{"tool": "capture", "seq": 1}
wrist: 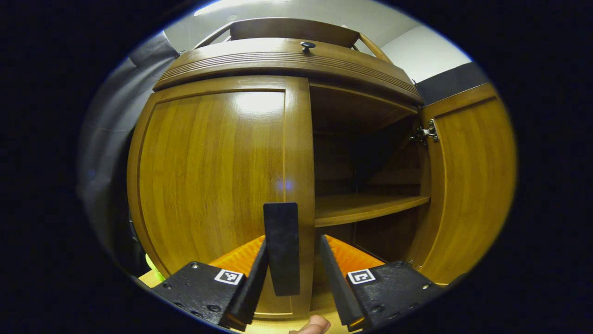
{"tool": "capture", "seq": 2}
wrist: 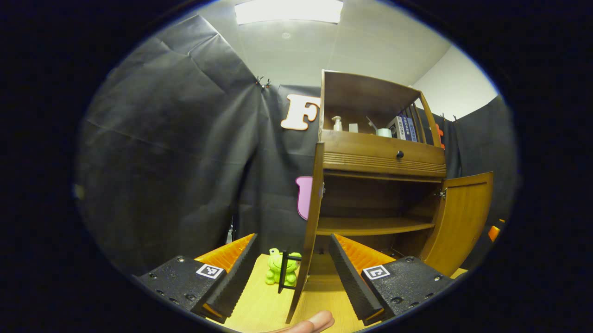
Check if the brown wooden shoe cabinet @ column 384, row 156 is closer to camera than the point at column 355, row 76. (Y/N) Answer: Y
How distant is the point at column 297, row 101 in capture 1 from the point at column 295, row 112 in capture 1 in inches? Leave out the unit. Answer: 0.7
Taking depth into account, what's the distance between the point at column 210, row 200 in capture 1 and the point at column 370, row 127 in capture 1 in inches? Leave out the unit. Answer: 17.1
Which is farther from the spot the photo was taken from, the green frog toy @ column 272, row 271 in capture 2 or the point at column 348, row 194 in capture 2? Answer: point at column 348, row 194 in capture 2
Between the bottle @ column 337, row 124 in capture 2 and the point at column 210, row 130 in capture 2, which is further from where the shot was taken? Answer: bottle @ column 337, row 124 in capture 2
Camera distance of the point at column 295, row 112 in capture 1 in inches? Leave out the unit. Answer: 6.4
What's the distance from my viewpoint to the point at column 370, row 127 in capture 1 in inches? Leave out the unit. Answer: 15.1
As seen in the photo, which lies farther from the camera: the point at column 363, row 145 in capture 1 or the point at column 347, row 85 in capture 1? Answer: point at column 363, row 145 in capture 1
